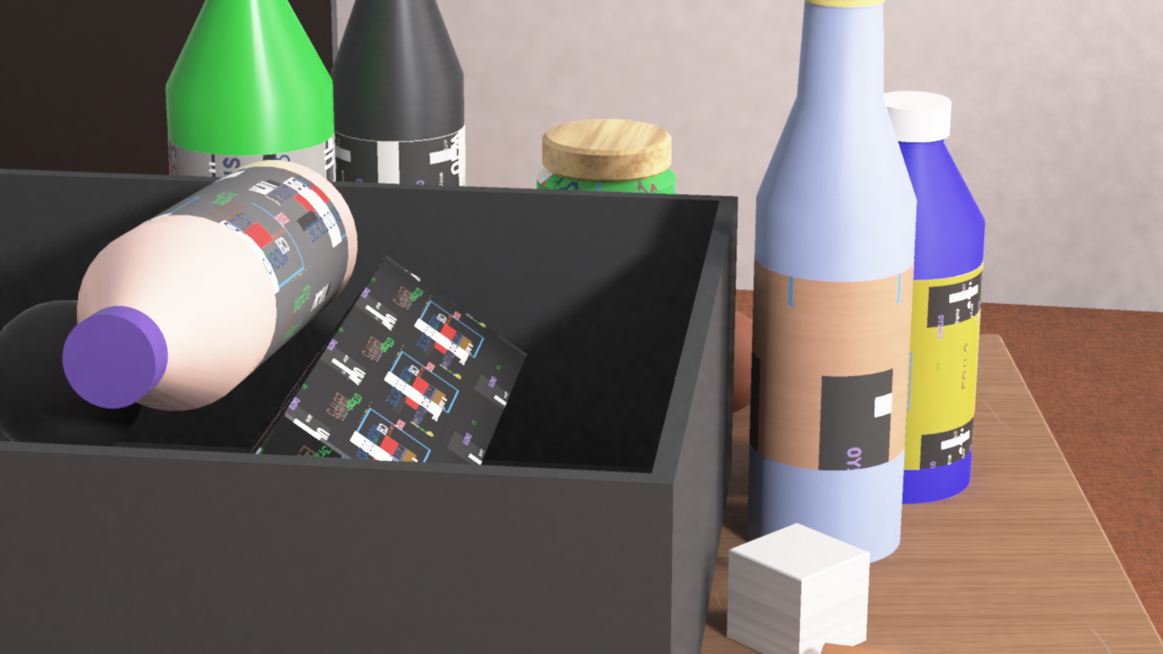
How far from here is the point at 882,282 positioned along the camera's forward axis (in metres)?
0.926

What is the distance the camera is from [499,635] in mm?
751

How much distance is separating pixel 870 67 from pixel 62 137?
9.513 ft

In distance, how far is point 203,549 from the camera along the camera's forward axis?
2.472 ft

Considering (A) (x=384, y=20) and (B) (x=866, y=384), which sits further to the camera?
(A) (x=384, y=20)

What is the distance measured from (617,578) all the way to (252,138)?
35.6 centimetres

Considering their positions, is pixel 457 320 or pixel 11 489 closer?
pixel 11 489

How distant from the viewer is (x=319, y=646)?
2.491 ft

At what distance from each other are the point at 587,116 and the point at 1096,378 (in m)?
0.912

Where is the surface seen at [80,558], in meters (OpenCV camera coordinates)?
(-0.151, 0.070, 0.759)

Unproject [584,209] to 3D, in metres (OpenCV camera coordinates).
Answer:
(0.001, -0.047, 1.011)

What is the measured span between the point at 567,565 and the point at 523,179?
131.14 inches

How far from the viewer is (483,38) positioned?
3.990 meters

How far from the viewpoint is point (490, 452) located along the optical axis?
3.449 feet

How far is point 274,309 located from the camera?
85.2 cm

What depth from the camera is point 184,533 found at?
29.62 inches

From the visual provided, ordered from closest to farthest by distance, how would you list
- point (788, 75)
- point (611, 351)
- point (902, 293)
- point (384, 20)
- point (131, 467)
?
point (131, 467), point (902, 293), point (611, 351), point (384, 20), point (788, 75)
